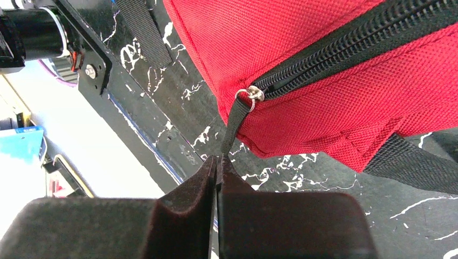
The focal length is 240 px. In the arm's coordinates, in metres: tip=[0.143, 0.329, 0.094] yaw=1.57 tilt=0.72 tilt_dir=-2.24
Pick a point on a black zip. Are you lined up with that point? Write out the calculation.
Black zip: pixel (401, 20)
Going straight down, the gripper lands at: (270, 119)
Offset right in the image ≈ 0.076 m
Offset up in the image ≈ 0.081 m
Image right, in the arm's axes = (cos(yaw), sin(yaw)) = (cos(1.57), sin(1.57)) = (0.001, 1.000)
Image up, in the arm's axes = (-sin(yaw), cos(yaw)) = (-1.000, 0.001)
Move = offset right × image right + offset up × image up = 0.076 × (0.001, 1.000) + 0.081 × (-1.000, 0.001) = (-0.081, 0.076) m
New position = tip + move = (0.143, 0.329) + (-0.081, 0.076) = (0.062, 0.405) m
Distance to move = √((-0.081)² + 0.076²) = 0.111 m
Lined up (within 0.02 m)? 0.111 ≥ 0.02, so no
